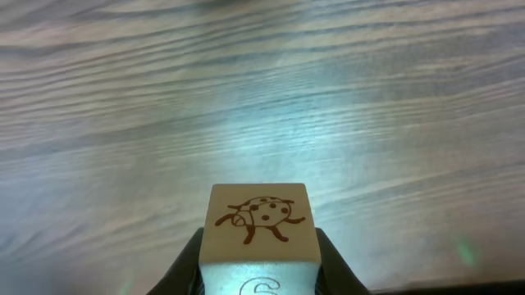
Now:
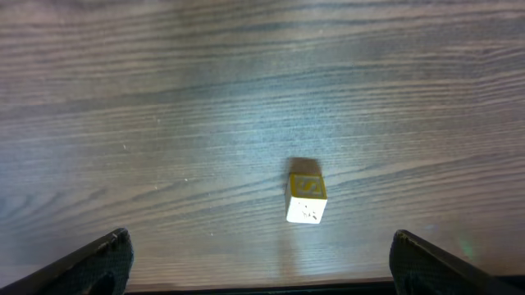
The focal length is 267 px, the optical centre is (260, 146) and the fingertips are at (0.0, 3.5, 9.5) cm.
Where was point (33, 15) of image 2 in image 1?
out of view
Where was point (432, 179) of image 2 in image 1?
[417, 195]
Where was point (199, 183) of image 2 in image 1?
[177, 213]
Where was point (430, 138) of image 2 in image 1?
[409, 156]
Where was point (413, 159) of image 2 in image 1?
[394, 177]
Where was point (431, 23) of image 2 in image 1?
[396, 44]
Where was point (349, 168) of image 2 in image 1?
[329, 190]
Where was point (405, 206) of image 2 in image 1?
[393, 223]
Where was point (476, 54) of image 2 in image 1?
[447, 72]
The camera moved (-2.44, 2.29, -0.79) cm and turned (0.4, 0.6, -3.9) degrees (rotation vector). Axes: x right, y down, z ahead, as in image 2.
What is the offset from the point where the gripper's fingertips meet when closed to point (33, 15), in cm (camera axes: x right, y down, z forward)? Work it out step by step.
Same point in image 1: out of view, so can't triangulate
Depth ≈ 16.4 cm
Right of the camera ≈ -14.1 cm
Down from the camera ≈ -8.1 cm
From the fingertips = (right, down, depth) - fingertips = (-14.1, -8.1, 16.4) - (0.0, 3.5, 9.5) = (-14.1, -11.6, 6.9) cm
Between the fingers? no
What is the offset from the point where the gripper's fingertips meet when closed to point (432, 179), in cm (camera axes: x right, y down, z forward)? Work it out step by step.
Same point in image 1: (417, 195)
Lens distortion: small
Without the rotation = (417, 195) rotated by (-0.4, -0.6, 3.9) degrees = (410, 207)
Parallax in y = 207 - 179 = 28 px
Pixels from centre = 207 - 146 = 61 px
Depth = (focal length × move down - pixels from centre × move ahead) / parallax = (267 × 2.29 - 61 × (-0.79)) / 28 = (611.43 - (-48.19)) / 28 = 659.62 / 28 = 23.6 cm
Right of the camera ≈ 15.5 cm
Down from the camera ≈ 3.0 cm
From the fingertips = (right, down, depth) - fingertips = (15.5, 3.0, 23.6) - (0.0, 3.5, 9.5) = (15.5, -0.5, 14.1) cm
Between the fingers? no
